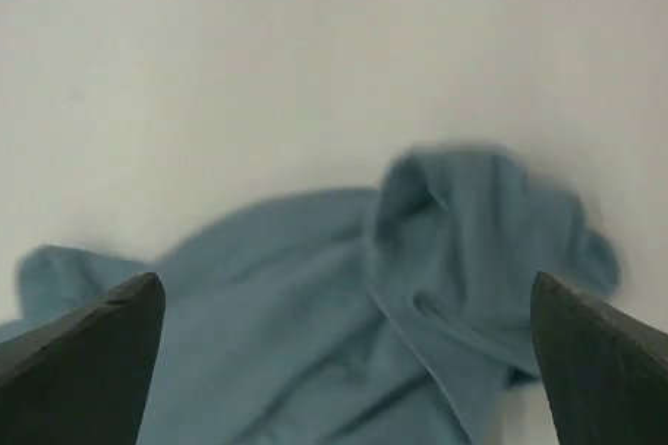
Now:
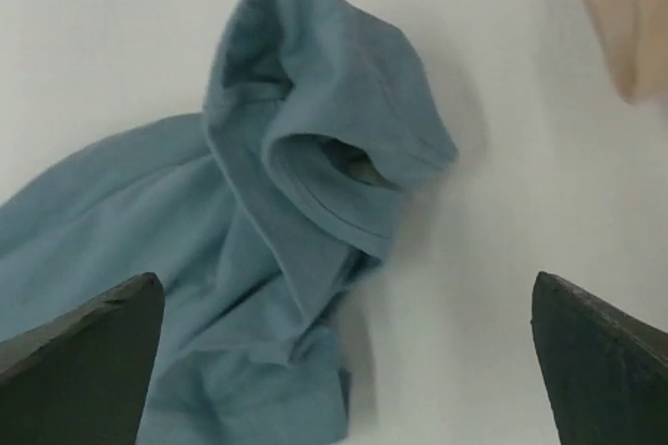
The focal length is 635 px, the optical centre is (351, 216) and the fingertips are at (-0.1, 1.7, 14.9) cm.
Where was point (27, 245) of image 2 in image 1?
[183, 302]
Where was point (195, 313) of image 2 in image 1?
[349, 402]
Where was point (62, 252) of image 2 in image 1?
[216, 315]
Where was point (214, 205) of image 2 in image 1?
[366, 290]
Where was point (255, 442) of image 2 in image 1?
out of view
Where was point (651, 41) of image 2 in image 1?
out of view
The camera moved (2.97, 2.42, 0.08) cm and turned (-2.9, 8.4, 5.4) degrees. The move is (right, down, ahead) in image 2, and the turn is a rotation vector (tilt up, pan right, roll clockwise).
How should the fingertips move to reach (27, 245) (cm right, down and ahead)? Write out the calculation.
Match in image 1: (183, 302)
Lens distortion: small
Without the rotation = (183, 302) rotated by (2.9, -8.4, -5.4) degrees = (88, 294)
Disparity in x = 88 − 27 = 61 px
Pixels from centre = 88 − 351 = -263 px
Depth = (focal length × move right − pixels from centre × move ahead) ÷ disparity = (635 × 2.97 − (-263) × 0.08) ÷ 61 = (1885.95 − (-21.04)) ÷ 61 = 1906.99 ÷ 61 = 31.3 cm
Right of the camera = (x − centre x) × depth ÷ focal length = (27 − 351) × 31.3 ÷ 635 = -16.0 cm
Down from the camera = (y − centre y) × depth ÷ focal length = (245 − 216) × 31.3 ÷ 635 = 1.4 cm
From the fingertips = (right, down, depth) − fingertips = (-16.0, 1.4, 31.3) − (-0.1, 1.7, 14.9) = (-15.9, -0.3, 16.4) cm
Between the fingers? no
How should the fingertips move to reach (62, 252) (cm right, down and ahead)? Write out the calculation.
Match in image 1: (216, 315)
Lens distortion: small
Without the rotation = (216, 315) rotated by (2.9, -8.4, -5.4) degrees = (125, 303)
Disparity in x = 125 − 62 = 63 px
Pixels from centre = 125 − 351 = -226 px
Depth = (focal length × move right − pixels from centre × move ahead) ÷ disparity = (635 × 2.97 − (-226) × 0.08) ÷ 63 = (1885.95 − (-18.08)) ÷ 63 = 1904.03 ÷ 63 = 30.2 cm
Right of the camera = (x − centre x) × depth ÷ focal length = (62 − 351) × 30.2 ÷ 635 = -13.7 cm
Down from the camera = (y − centre y) × depth ÷ focal length = (252 − 216) × 30.2 ÷ 635 = 1.7 cm
From the fingertips = (right, down, depth) − fingertips = (-13.7, 1.7, 30.2) − (-0.1, 1.7, 14.9) = (-13.6, 0.0, 15.3) cm
Between the fingers? no
